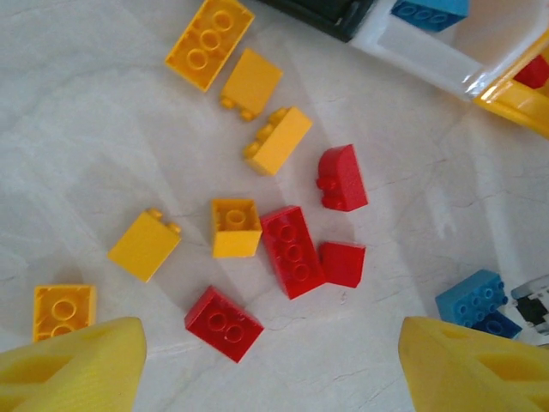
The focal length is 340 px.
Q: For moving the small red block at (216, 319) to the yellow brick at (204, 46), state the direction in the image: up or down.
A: Up.
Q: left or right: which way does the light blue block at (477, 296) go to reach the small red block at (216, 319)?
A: Left.
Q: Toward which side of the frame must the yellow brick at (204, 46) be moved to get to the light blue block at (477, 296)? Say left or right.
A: Right.
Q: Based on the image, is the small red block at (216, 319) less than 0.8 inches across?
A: No.
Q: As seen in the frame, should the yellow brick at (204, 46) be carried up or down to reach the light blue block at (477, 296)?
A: Down.
